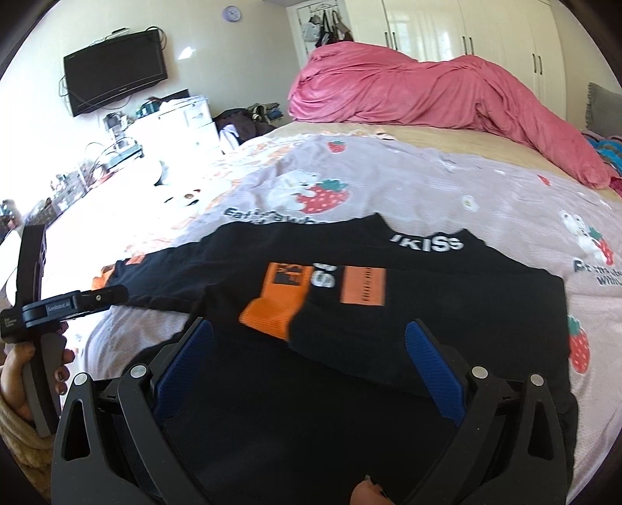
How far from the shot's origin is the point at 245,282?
257 mm

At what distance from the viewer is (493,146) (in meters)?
0.611

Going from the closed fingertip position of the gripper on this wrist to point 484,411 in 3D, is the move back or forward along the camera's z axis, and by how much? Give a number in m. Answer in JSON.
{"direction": "back", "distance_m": 0.086}

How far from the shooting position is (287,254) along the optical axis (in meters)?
0.283

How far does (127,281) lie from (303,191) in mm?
354

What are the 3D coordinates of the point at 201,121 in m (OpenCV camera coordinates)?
(-0.753, -0.936, 1.355)

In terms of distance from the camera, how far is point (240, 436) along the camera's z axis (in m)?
0.129

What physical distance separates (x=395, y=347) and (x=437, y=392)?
0.108m

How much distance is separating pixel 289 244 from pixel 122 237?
49.1 centimetres

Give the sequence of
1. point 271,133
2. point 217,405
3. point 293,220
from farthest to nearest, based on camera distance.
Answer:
point 271,133 > point 293,220 > point 217,405

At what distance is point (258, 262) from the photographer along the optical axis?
0.281 metres

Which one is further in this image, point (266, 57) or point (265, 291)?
point (266, 57)

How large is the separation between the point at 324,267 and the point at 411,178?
0.290 metres

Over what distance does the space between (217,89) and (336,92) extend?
138.1 cm

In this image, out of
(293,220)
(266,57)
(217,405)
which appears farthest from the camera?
(266,57)

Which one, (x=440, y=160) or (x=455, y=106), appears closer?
(x=440, y=160)

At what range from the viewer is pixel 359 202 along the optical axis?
14.91 inches

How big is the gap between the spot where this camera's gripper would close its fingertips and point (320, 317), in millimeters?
80

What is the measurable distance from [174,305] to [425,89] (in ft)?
3.713

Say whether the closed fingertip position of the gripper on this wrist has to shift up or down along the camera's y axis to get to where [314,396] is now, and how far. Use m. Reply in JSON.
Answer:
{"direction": "down", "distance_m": 0.068}

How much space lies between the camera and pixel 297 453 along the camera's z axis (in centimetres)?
11.8

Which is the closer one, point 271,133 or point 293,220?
point 293,220

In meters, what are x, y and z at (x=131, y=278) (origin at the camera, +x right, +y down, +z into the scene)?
(-0.295, 0.038, 0.315)

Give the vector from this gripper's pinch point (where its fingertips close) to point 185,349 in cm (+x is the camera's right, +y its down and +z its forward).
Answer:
(-5.0, 0.1, -4.9)

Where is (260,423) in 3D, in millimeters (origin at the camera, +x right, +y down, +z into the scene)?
(-35, 119, 136)

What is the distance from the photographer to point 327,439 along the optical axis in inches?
4.92

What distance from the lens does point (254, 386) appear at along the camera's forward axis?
0.164m
